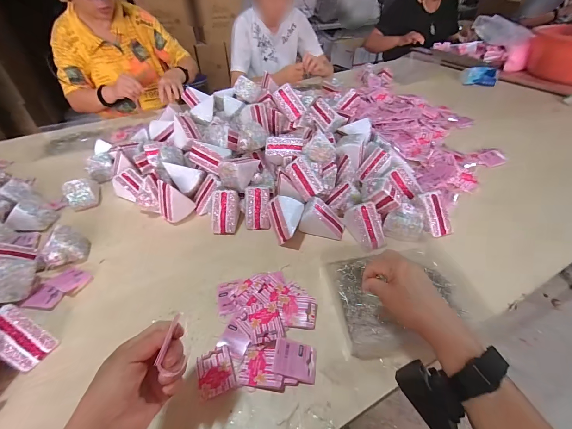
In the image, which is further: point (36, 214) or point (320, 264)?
point (36, 214)

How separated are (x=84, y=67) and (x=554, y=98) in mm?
1847

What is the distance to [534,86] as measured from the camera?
3.945 feet

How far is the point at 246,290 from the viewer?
46.0cm

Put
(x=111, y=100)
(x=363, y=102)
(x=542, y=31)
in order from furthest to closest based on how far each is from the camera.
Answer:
1. (x=542, y=31)
2. (x=111, y=100)
3. (x=363, y=102)

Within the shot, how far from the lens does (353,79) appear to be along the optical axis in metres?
1.292

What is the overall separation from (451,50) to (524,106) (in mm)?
545

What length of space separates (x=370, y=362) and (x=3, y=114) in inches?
111.31

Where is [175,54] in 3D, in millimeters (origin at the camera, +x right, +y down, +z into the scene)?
(-466, -676, 1171)

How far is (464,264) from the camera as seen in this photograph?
1.928ft

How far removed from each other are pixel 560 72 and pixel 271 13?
4.221 ft

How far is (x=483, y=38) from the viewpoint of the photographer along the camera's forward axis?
1338mm

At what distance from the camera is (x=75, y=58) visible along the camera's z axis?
102.3 centimetres

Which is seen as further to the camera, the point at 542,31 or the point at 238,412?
the point at 542,31

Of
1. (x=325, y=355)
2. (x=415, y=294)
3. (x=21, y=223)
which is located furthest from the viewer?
(x=21, y=223)

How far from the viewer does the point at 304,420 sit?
0.341 metres

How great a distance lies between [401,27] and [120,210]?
2194 mm

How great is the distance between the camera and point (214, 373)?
0.377m

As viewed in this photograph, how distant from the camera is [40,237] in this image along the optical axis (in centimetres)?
57.4

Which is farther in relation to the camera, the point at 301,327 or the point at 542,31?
the point at 542,31

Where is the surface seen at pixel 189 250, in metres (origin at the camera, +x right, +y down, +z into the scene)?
(-0.191, 0.071, 0.555)

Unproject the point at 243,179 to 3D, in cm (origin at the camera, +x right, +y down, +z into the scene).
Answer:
(-9.1, -7.6, 59.8)

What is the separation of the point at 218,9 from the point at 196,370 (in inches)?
90.59
